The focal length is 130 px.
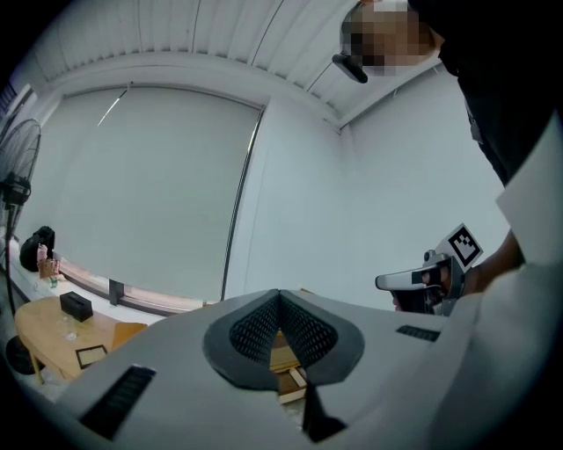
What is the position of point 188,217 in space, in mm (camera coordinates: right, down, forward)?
(-608, -49, 792)

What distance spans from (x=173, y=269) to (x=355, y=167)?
1.855 meters

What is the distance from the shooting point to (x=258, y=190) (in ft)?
2.901

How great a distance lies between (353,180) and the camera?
1.270 meters

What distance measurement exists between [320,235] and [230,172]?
88.5 centimetres

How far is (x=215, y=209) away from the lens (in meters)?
0.880

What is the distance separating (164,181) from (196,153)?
0.319 meters

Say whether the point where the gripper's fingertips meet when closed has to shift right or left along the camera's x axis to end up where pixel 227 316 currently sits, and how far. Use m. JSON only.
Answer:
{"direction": "left", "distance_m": 0.039}

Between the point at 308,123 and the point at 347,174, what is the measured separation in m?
0.709

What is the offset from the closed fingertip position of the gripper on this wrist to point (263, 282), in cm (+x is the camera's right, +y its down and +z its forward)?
(-11.2, 32.8, 72.0)

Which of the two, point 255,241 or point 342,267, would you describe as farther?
point 342,267

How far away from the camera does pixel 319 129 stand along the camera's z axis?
1.283 m

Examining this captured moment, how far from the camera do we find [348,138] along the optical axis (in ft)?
4.419

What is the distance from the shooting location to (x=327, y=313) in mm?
69

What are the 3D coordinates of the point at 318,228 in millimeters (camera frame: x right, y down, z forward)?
(320, 27, 1073)

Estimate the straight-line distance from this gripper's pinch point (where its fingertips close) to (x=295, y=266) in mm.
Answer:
875

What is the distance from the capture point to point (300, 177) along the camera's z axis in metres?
1.060

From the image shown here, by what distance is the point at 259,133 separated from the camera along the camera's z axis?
968 millimetres

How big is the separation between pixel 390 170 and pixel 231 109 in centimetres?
159.8

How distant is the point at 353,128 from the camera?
132.8 centimetres

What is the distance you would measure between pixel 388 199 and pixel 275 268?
1.083m

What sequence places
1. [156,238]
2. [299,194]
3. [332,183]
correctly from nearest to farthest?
[156,238] → [299,194] → [332,183]

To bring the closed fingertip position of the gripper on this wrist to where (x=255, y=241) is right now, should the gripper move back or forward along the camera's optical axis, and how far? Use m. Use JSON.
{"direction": "forward", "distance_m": 0.730}

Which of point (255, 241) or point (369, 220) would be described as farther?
point (369, 220)

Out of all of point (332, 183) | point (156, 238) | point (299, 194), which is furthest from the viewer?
point (332, 183)

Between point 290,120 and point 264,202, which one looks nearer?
point 264,202

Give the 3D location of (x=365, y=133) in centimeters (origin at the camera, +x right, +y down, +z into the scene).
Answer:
(97.8, -104.4, 117.6)
